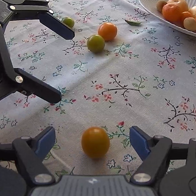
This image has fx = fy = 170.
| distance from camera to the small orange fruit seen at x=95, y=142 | 0.151 meters |
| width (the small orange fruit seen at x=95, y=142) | 0.028 meters |
